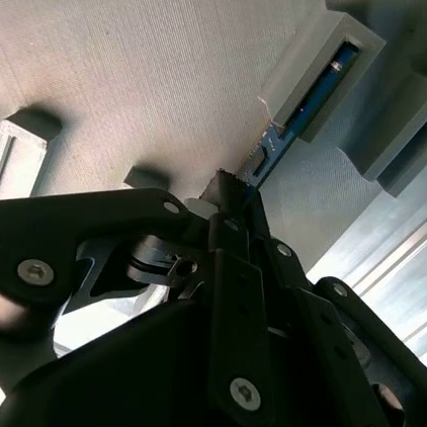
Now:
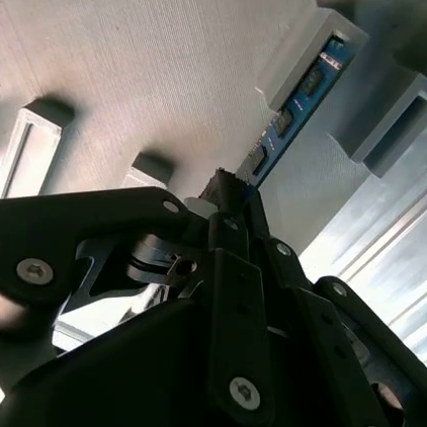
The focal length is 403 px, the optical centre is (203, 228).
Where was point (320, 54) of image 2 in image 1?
[330, 62]
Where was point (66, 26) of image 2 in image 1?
[51, 31]
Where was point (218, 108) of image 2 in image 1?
[217, 119]
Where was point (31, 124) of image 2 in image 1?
[14, 138]
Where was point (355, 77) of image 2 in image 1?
[368, 86]
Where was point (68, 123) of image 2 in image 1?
[55, 136]
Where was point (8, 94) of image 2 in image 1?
out of view
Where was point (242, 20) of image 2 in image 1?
[244, 24]
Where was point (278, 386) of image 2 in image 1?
on the gripper
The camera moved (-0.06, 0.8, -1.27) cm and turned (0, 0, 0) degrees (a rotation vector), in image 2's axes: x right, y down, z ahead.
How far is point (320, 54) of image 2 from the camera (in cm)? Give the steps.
Match in image 1: (330, 62)
Lens distortion: small
With the camera's turn undone = (330, 62) rotated by (0, 0, 0) degrees = (330, 62)
Shift in x = 330 − 320 = 10 px
Pixels from centre = 330 − 203 = 127 px
Depth = (focal length × move right − pixels from centre × move ahead) ÷ shift = (403 × (-0.06) − 127 × (-1.27)) ÷ 10 = (-24.18 − (-161.29)) ÷ 10 = 137.11 ÷ 10 = 13.7 cm
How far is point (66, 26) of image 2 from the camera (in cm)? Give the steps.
Match in image 1: (51, 31)
Lens distortion: small
With the camera's turn undone = (51, 31) rotated by (0, 0, 0) degrees = (51, 31)
Shift in x = 51 − 66 = -15 px
Pixels from centre = 51 − 203 = -152 px
Depth = (focal length × move right − pixels from centre × move ahead) ÷ shift = (403 × (-0.06) − (-152) × (-1.27)) ÷ (-15) = (-24.18 − 193.04) ÷ (-15) = -217.22 ÷ (-15) = 14.5 cm
